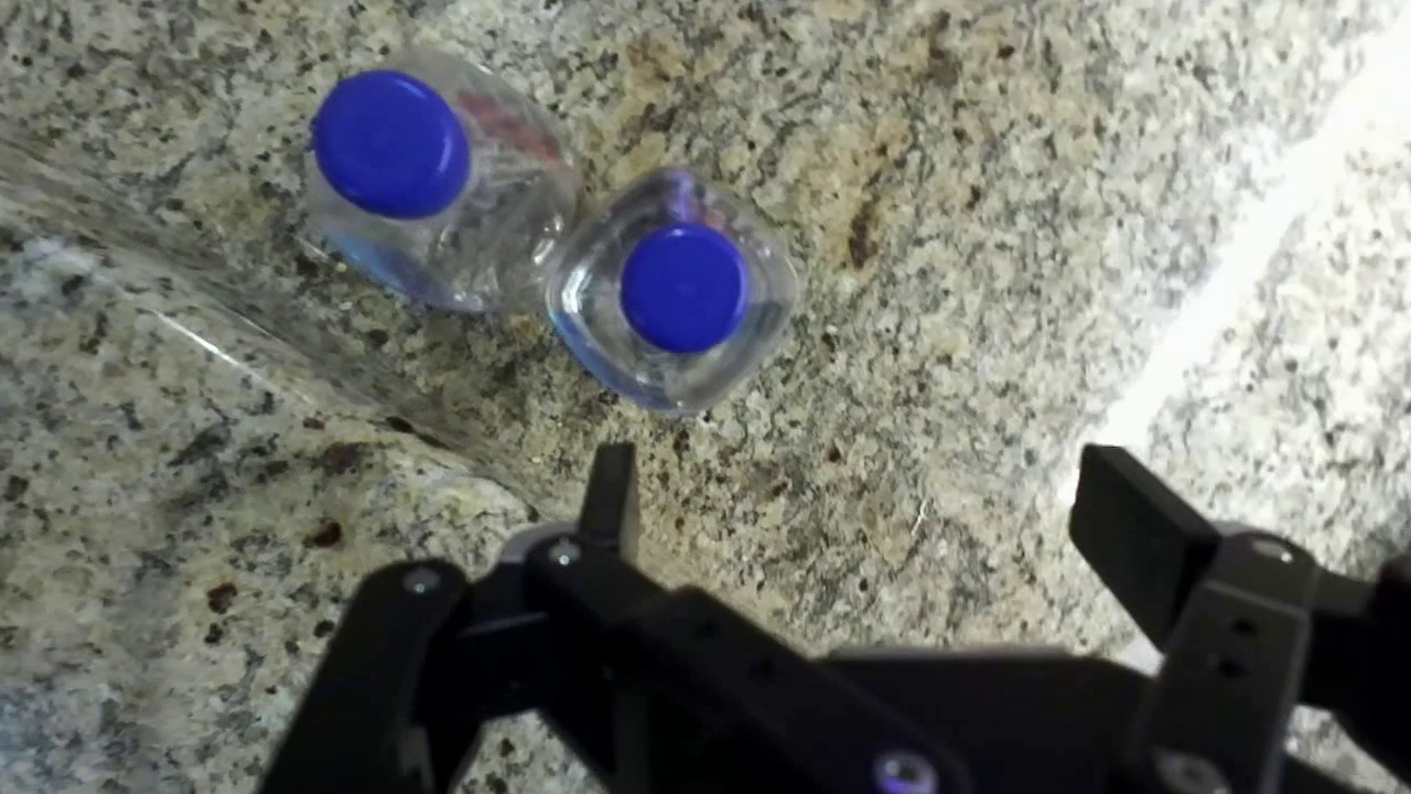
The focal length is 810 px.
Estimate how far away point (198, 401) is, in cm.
23.3
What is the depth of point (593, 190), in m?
0.35
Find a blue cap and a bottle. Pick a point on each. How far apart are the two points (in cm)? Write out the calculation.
Blue cap: pixel (389, 136), depth ≈ 16.9 cm
Bottle: pixel (674, 290), depth ≈ 17.9 cm
Gap across the image ≈ 6.6 cm
Depth gap = 17.9 - 16.9 = 1.0 cm
Distance = √(gap across the image² + depth gap²) = √(6.6² + 1.0²) = 6.7 cm
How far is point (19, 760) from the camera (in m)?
0.24
